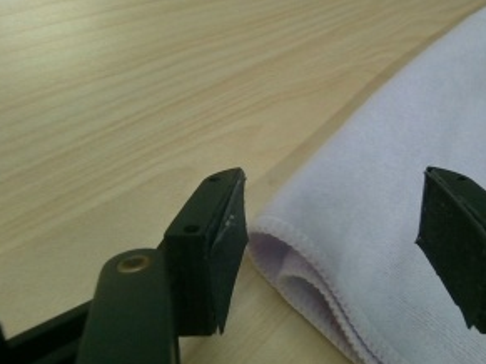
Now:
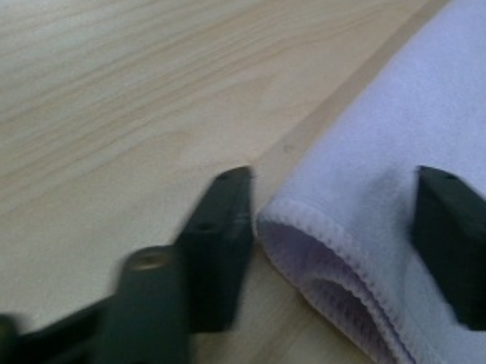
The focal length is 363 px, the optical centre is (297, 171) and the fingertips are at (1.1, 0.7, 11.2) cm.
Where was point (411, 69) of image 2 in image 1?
[369, 119]
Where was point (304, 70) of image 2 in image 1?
[286, 120]
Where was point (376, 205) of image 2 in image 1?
[336, 222]
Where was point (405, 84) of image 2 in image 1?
[363, 131]
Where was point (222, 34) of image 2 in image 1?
[222, 91]
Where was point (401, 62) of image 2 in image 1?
[361, 113]
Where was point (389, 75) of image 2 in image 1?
[351, 124]
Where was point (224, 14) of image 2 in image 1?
[224, 75]
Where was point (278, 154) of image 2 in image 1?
[263, 186]
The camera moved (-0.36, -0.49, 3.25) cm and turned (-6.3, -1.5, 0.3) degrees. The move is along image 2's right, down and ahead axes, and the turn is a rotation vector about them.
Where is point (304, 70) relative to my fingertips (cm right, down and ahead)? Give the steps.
In image 1: (286, 120)
Lens distortion: small
Corrected for the turn = (286, 120) rotated by (6.3, 1.5, -0.3) degrees = (295, 79)
Parallax in x = 295 - 304 = -9 px, too small to triangulate
Estimated depth ≈ 14.3 cm
Right of the camera = (x - centre x) × depth / focal length = (304 - 297) × 14.3 / 363 = 0.3 cm
Down from the camera = (y - centre y) × depth / focal length = (70 - 171) × 14.3 / 363 = -4.0 cm
From the fingertips = (right, down, depth) - fingertips = (0.3, -4.0, 14.3) - (1.1, 0.7, 11.2) = (-0.8, -4.7, 3.1) cm
Between the fingers? no
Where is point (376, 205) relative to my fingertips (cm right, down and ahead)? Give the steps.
In image 1: (336, 222)
Lens distortion: small
Corrected for the turn = (336, 222) rotated by (6.3, 1.5, -0.3) degrees = (345, 182)
Parallax in x = 345 - 376 = -31 px
Pixels from centre = 345 - 297 = 48 px
Depth = (focal length × move right - pixels from centre × move ahead) / parallax = (363 × (-0.36) - 48 × 3.25) / (-31) = (-130.68 - 156) / (-31) = -286.68 / (-31) = 9.2 cm
Right of the camera = (x - centre x) × depth / focal length = (376 - 297) × 9.2 / 363 = 2.0 cm
Down from the camera = (y - centre y) × depth / focal length = (205 - 171) × 9.2 / 363 = 0.9 cm
From the fingertips = (right, down, depth) - fingertips = (2.0, 0.9, 9.2) - (1.1, 0.7, 11.2) = (0.9, 0.2, -2.0) cm
Between the fingers? yes
